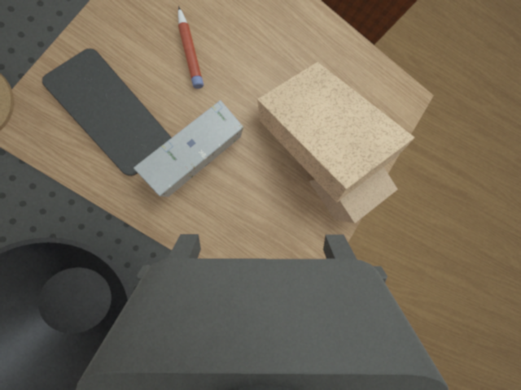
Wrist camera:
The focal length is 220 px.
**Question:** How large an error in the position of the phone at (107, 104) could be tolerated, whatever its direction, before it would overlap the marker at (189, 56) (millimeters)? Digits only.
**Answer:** 61

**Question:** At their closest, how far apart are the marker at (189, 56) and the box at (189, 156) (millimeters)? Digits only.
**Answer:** 38

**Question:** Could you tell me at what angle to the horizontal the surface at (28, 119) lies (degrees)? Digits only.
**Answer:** 0

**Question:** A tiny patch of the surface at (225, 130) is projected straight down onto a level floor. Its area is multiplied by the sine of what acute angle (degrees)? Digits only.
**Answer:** 90

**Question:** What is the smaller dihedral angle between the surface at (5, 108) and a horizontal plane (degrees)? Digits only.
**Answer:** 2

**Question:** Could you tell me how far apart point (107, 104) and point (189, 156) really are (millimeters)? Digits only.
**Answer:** 120

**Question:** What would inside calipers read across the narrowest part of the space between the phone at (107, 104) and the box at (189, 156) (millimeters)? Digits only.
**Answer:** 5

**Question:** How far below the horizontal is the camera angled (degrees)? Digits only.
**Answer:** 80

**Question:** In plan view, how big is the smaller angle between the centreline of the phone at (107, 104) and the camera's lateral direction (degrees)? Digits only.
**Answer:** 49

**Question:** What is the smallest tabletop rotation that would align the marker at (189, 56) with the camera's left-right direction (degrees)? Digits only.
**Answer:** 76

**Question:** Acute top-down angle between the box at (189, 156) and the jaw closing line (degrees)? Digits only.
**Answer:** 42

